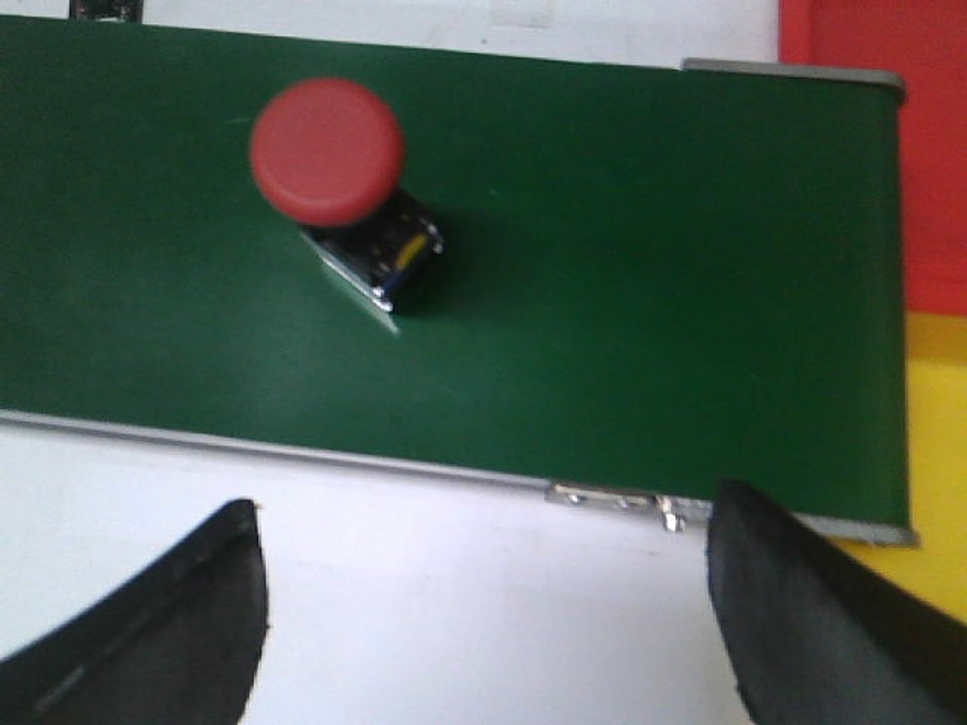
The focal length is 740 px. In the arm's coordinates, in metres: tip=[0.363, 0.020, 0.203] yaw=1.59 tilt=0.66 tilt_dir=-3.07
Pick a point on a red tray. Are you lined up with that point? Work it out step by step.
Red tray: at (914, 38)
Spot straight below the gripper: (518, 563)
Offset right in the picture ≈ 0.191 m
Offset up in the picture ≈ 0.230 m
Picture right, in the arm's axes = (cos(yaw), sin(yaw)) = (cos(1.59), sin(1.59)) = (-0.019, 1.000)
Picture up, in the arm's axes = (-sin(yaw), cos(yaw)) = (-1.000, -0.019)
Move = offset right × picture right + offset up × picture up = 0.191 × (-0.019, 1.000) + 0.230 × (-1.000, -0.019) = (-0.234, 0.187) m
Goal = tip + move = (0.363, 0.020) + (-0.234, 0.187) = (0.129, 0.207) m
Length of the move = √((-0.234)² + 0.187²) = 0.300 m
Lined up (within 0.02 m)? 0.300 ≥ 0.02, so no
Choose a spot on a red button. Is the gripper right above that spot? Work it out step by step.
Red button: at (327, 139)
Spot straight below the gripper: (518, 563)
Offset right in the picture ≈ -0.042 m
Offset up in the picture ≈ 0.102 m
Picture right, in the arm's axes = (cos(yaw), sin(yaw)) = (cos(1.59), sin(1.59)) = (-0.019, 1.000)
Picture up, in the arm's axes = (-sin(yaw), cos(yaw)) = (-1.000, -0.019)
Move = offset right × picture right + offset up × picture up = -0.042 × (-0.019, 1.000) + 0.102 × (-1.000, -0.019) = (-0.101, -0.044) m
Goal = tip + move = (0.363, 0.020) + (-0.101, -0.044) = (0.262, -0.024) m
Length of the move = √((-0.101)² + (-0.044)²) = 0.110 m
Lined up (within 0.02 m)? 0.110 ≥ 0.02, so no
